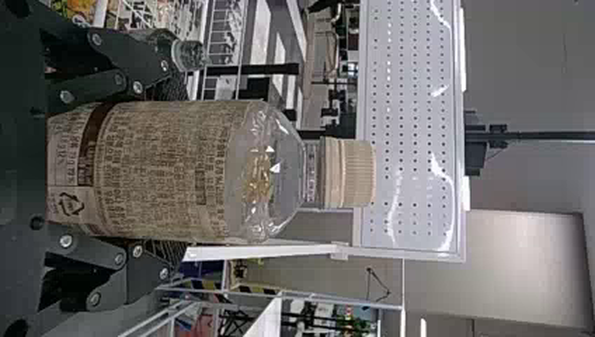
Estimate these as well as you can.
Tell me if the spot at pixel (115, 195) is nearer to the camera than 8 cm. no
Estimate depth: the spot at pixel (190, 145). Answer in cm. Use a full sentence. From the lens, the spot at pixel (190, 145) is about 10.8 cm away.
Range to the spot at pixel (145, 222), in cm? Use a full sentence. The camera is separated from the spot at pixel (145, 222) by 11.4 cm.
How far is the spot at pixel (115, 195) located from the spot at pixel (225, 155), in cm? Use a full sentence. distance from the spot at pixel (115, 195) to the spot at pixel (225, 155) is roughly 4.4 cm
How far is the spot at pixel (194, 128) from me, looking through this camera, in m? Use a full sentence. The distance from the camera to the spot at pixel (194, 128) is 0.110 m.
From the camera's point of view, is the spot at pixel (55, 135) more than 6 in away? no
